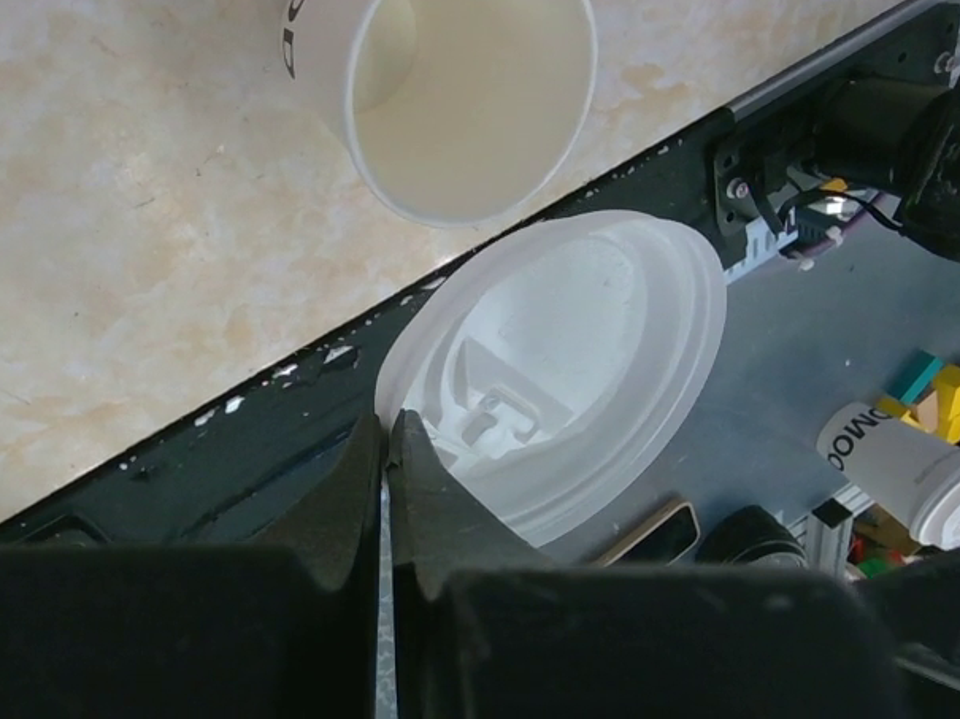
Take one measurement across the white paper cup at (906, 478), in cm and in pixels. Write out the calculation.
Physical span ≈ 7.6 cm
Edge pixels: (892, 515), (925, 434)
Apparent span = √((925 - 892)² + (515 - 434)²) = 87 px
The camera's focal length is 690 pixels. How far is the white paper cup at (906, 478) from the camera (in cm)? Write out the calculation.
Distance from the camera = focal length · physical span / apparent span = 690 · 7.6 / 87 = 60.3 cm
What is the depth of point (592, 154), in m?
0.379
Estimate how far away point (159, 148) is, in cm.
28.4
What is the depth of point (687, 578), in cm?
3.3
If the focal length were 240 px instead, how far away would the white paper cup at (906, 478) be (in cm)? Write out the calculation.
Distance from the camera = focal length · physical span / apparent span = 240 · 7.6 / 87 = 21.0 cm
